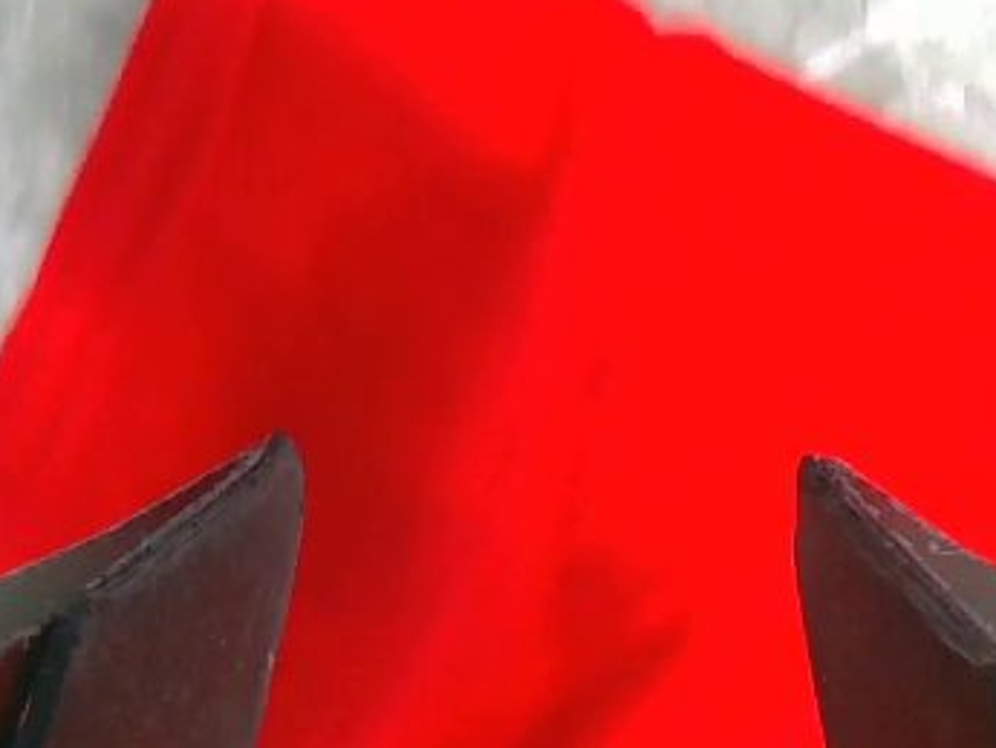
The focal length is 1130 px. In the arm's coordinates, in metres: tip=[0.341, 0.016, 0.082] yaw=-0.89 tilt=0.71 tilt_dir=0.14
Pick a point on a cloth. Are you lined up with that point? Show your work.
Cloth: at (552, 270)
Going straight down, the gripper lands at: (420, 347)
Gap right in the image: about 0.026 m
Gap up in the image: about 0.013 m
Image right, in the arm's axes = (cos(yaw), sin(yaw)) = (cos(-0.89), sin(-0.89)) = (0.629, -0.777)
Image up, in the arm's axes = (-sin(yaw), cos(yaw)) = (0.777, 0.629)
Move = gap right * image right + gap up * image up = 0.026 * (0.629, -0.777) + 0.013 * (0.777, 0.629) = (0.026, -0.012) m
Goal = tip + move = (0.341, 0.016) + (0.026, -0.012) = (0.367, 0.004) m
Length of the move = sqrt(0.026^2 + (-0.012)^2) = 0.029 m
Lined up (within 0.02 m)? 0.029 >= 0.02, so no
